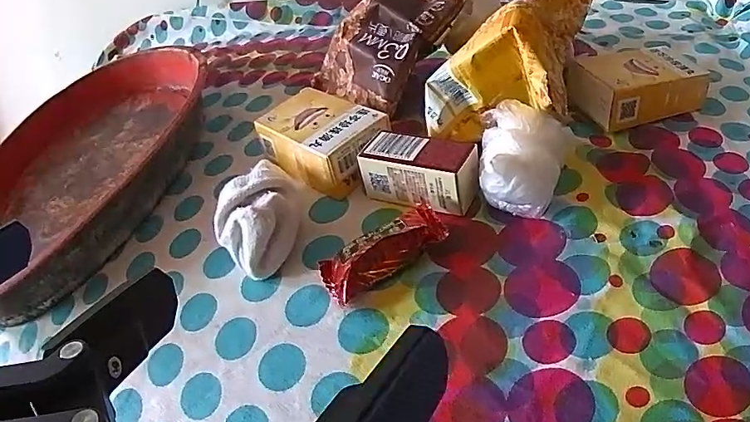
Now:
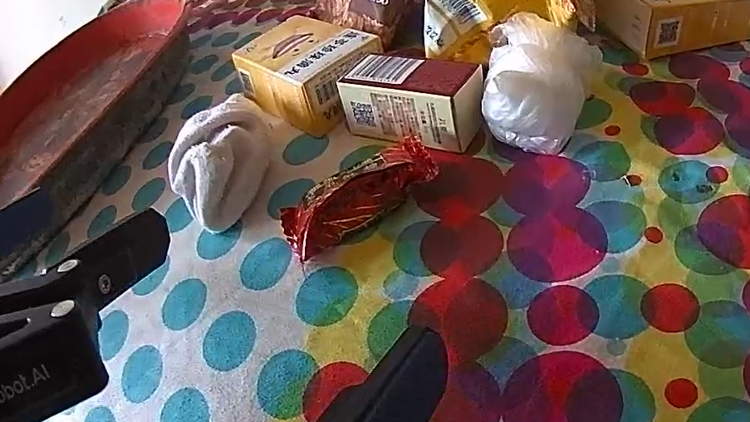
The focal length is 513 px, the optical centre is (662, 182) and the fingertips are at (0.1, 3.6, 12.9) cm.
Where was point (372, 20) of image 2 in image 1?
[376, 95]
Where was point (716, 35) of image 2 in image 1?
[669, 108]
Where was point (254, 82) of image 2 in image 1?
[277, 149]
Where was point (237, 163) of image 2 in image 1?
[278, 223]
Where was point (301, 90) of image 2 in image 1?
[325, 161]
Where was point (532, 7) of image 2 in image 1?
[515, 93]
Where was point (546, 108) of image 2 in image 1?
[531, 184]
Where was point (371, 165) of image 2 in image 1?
[394, 228]
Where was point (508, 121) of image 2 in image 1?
[502, 194]
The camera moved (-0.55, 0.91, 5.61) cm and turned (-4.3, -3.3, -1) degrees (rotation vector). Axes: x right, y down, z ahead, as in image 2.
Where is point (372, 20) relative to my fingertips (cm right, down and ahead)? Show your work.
Match in image 1: (376, 95)
Lens distortion: too large to triangulate
Depth by eye ≈ 24.9 cm
Right of the camera ≈ -16.6 cm
Down from the camera ≈ -9.3 cm
Offset = (right, down, depth) − fingertips = (-16.6, -9.3, 24.9) − (0.1, 3.6, 12.9) = (-16.7, -12.9, 12.0) cm
Would the fingertips close on that exact spot? no
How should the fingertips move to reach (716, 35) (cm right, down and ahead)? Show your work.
Match in image 1: (669, 108)
Lens distortion: too large to triangulate
Depth by eye ≈ 28.7 cm
Right of the camera ≈ 3.1 cm
Down from the camera ≈ -8.5 cm
Offset = (right, down, depth) − fingertips = (3.1, -8.5, 28.7) − (0.1, 3.6, 12.9) = (3.0, -12.1, 15.8) cm
Would the fingertips close on that exact spot? no
